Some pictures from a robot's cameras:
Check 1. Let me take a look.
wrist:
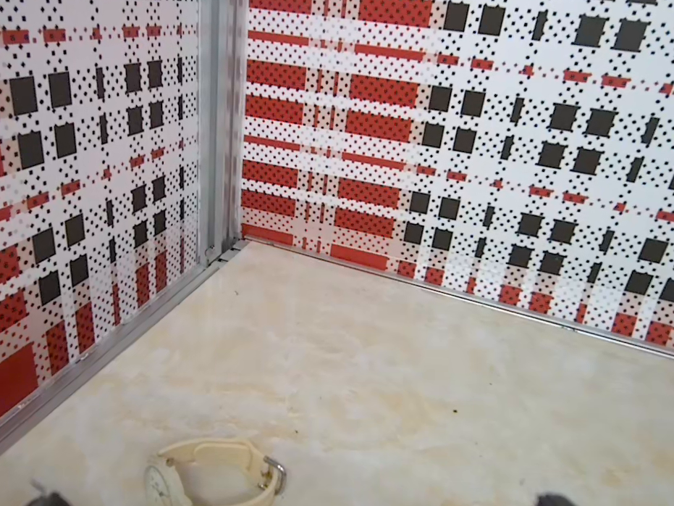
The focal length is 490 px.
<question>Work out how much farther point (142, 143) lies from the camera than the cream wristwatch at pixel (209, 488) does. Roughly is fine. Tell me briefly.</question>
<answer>Around 0.16 m, I think.</answer>
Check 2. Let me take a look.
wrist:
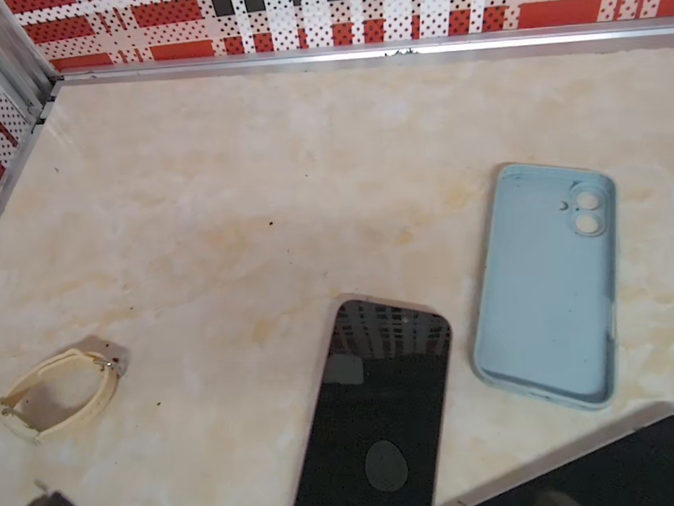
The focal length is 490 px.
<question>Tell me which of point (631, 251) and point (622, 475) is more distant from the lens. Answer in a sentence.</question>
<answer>That would be point (631, 251).</answer>
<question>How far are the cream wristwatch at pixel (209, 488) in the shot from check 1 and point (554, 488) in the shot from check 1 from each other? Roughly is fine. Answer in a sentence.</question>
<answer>It comes to 0.21 m.</answer>
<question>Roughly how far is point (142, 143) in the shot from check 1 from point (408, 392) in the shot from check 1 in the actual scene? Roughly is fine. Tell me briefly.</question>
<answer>0.30 m</answer>
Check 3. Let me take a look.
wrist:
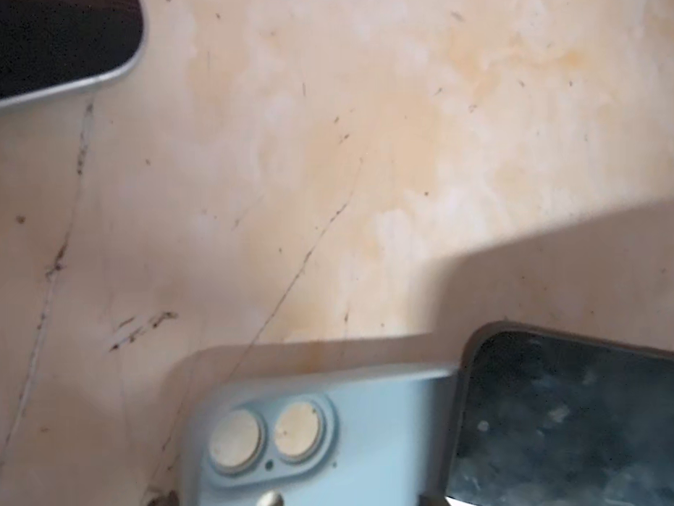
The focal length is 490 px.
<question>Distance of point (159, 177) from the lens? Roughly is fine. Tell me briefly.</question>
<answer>Approximately 0.11 m.</answer>
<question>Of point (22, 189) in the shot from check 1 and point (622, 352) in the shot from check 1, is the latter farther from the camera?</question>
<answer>yes</answer>
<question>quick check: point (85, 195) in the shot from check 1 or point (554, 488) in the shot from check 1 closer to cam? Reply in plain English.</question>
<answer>Point (554, 488) in the shot from check 1, by the look of it.</answer>
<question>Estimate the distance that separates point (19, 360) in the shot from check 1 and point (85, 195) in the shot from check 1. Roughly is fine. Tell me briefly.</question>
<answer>Straight line: 0.13 m.</answer>
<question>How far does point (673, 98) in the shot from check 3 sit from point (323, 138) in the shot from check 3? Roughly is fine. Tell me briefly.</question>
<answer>Around 0.18 m, point to point.</answer>
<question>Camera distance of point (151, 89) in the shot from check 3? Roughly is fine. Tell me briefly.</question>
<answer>About 0.11 m.</answer>
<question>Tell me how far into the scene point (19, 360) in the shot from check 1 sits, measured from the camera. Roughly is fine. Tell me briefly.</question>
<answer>0.35 m from the camera.</answer>
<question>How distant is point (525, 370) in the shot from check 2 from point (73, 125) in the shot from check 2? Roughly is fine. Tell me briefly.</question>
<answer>About 0.42 m, straight-line.</answer>
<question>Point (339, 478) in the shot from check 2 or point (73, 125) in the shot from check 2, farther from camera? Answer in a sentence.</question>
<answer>I think point (73, 125) in the shot from check 2.</answer>
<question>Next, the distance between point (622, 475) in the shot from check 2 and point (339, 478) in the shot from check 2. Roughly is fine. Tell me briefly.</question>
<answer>Roughly 0.14 m in a straight line.</answer>
